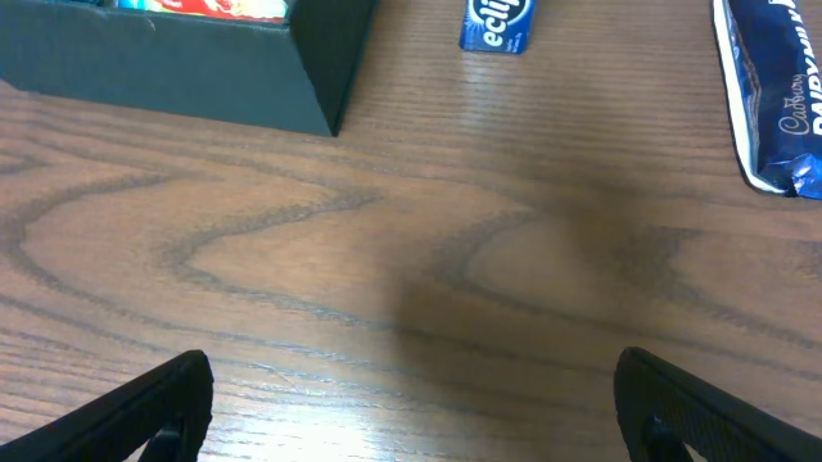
### Scanning the gripper left-to-right across the camera view, does it line up with the Eclipse packet at (492,26) before or after crossing where it is now?
After

### If this photo were printed and then turned round through a half circle, which side would the matte dark square cardboard box at (249,72) be on, right or left?
Right

### After spinning the image half a turn, is the matte dark square cardboard box at (249,72) on the left-hand side?
No

